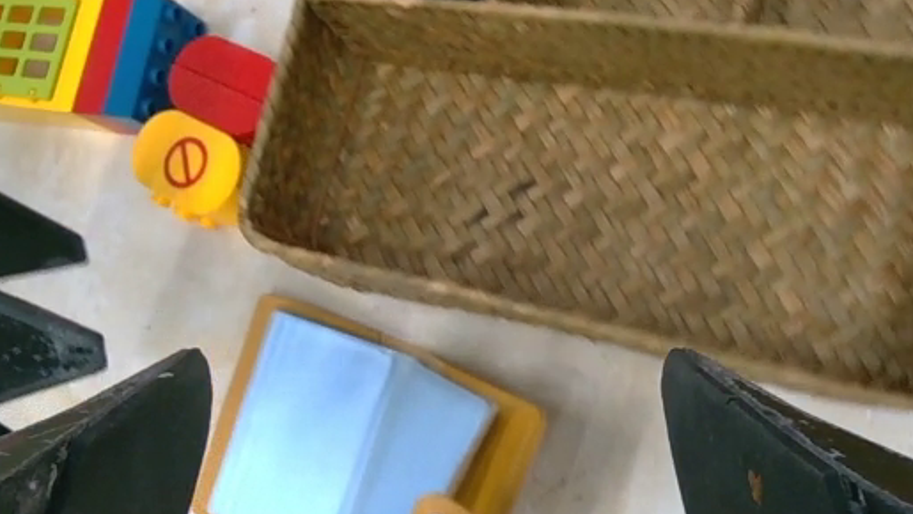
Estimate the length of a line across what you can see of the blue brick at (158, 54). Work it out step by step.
Actual span: about 6.1 cm
Endpoints: (140, 121), (174, 0)
Span in the image = sqrt((174 - 140)^2 + (121 - 0)^2) = 126 px
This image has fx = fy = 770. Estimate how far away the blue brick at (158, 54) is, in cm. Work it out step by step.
Depth = focal length * actual span / span in the image = 770 * 6.1 / 126 = 37.3 cm
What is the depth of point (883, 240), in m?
0.269
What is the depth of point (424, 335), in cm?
32.3
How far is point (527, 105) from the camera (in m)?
0.324
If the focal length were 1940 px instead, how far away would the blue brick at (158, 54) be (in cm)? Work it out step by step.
Depth = focal length * actual span / span in the image = 1940 * 6.1 / 126 = 93.9 cm
